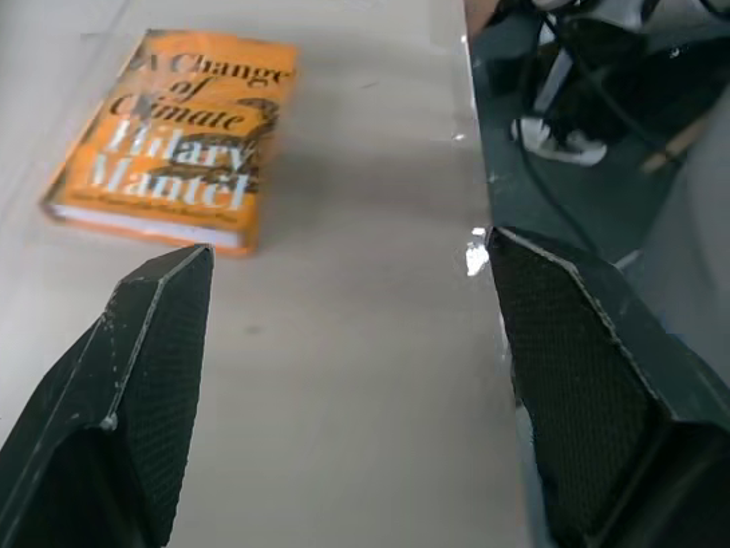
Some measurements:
Query: How much is the width of the book at [169, 160], in inches? Round it. Leave out the unit.
Result: 6
